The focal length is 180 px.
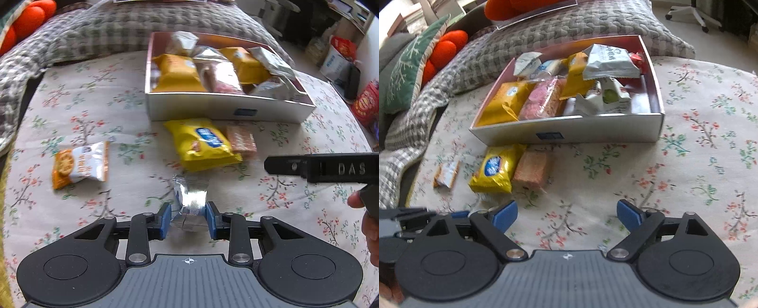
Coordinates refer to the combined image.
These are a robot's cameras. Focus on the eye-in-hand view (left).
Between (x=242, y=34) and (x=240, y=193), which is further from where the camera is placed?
(x=242, y=34)

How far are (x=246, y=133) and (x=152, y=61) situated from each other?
0.596ft

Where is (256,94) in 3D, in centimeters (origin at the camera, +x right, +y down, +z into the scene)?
(9.7, -10.0, 23.1)

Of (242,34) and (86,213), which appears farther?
(242,34)

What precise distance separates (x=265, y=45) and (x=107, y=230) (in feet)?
1.37

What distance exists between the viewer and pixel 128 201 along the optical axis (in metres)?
0.17

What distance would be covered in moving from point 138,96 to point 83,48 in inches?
7.37

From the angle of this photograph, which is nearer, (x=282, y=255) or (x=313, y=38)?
(x=282, y=255)

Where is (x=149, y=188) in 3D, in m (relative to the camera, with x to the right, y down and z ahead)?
(-0.042, 0.026, 0.179)

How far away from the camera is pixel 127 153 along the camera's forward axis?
0.631 feet

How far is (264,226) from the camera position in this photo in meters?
0.09

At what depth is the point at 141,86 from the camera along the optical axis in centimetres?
24.3

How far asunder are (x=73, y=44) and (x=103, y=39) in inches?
2.56

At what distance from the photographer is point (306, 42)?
1.32 meters

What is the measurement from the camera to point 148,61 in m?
0.21

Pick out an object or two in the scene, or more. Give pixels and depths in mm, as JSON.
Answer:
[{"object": "box", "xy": [227, 107], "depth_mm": 208}, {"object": "silver packet", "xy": [190, 201], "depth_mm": 135}]

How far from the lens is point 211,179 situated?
19.4 centimetres

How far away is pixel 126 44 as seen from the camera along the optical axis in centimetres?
27.4
